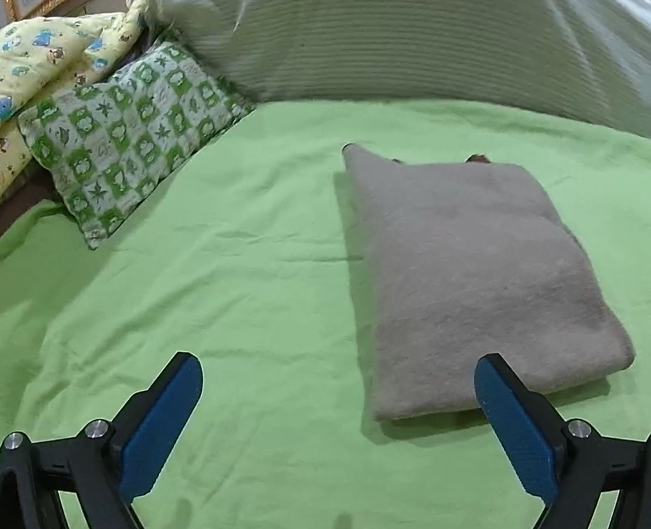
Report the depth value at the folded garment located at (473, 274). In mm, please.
roughly 235 mm
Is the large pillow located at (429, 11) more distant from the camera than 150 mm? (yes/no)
yes
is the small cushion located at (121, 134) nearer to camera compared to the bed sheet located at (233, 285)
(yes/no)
no
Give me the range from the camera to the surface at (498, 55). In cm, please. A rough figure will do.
roughly 41 cm
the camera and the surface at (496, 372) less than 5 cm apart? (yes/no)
no
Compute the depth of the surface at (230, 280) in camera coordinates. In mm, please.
roughly 336 mm
